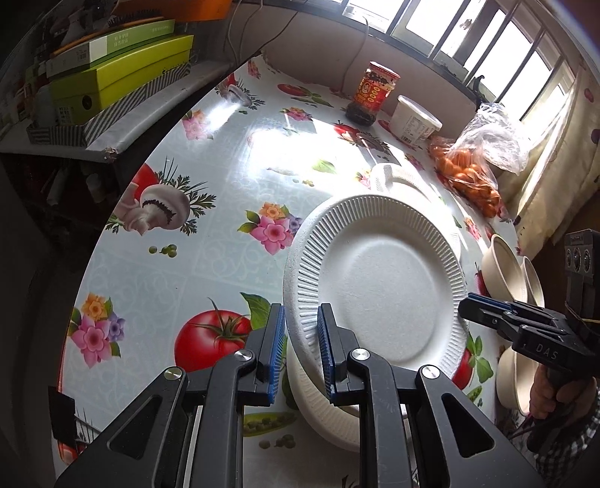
1. If I'm looking through this camera, how far away is the surface at (142,384)? In cm, please.
11.3 centimetres
2. If I'm looking through this camera, how far away is the surface at (332,230)? In cm, please.
15.7 centimetres
3. If I'm looking through this camera, how far away is the surface at (215,261)? In cm, please.
17.8 centimetres
4. If I'm looking through this camera, how far away is the surface at (404,292)? In cm, please.
16.9 centimetres
5. If I'm looking through this camera, how far away is the surface at (467,176)? In cm, please.
39.5 centimetres
